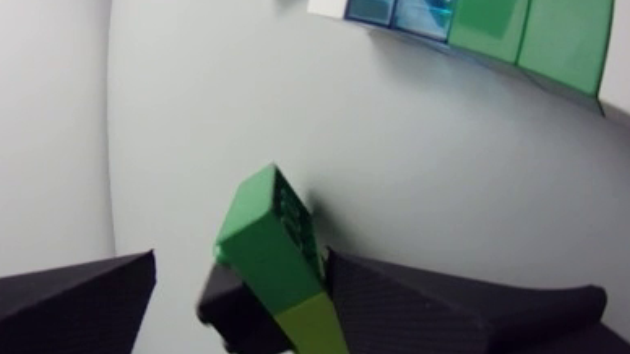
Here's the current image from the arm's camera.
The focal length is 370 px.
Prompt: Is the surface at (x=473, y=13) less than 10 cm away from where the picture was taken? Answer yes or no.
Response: yes

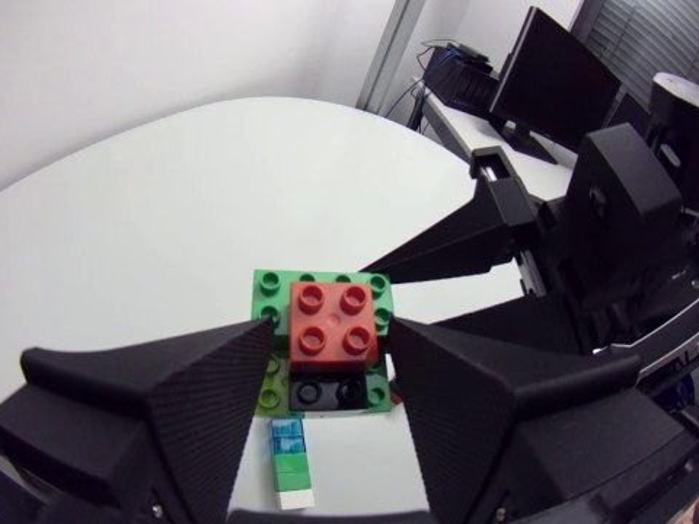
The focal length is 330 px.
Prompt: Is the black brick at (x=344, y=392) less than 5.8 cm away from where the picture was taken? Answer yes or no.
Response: no

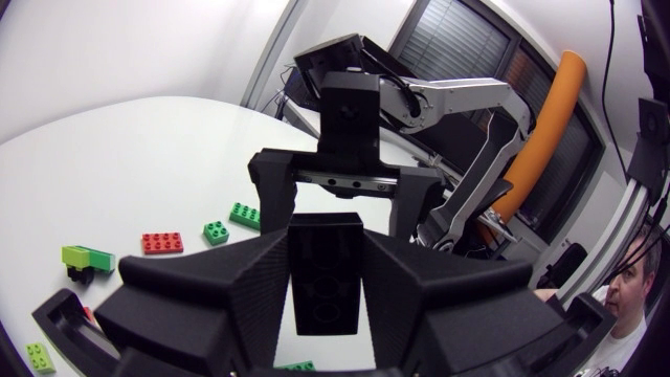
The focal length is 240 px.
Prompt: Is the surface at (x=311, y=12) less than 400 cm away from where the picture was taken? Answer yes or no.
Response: yes

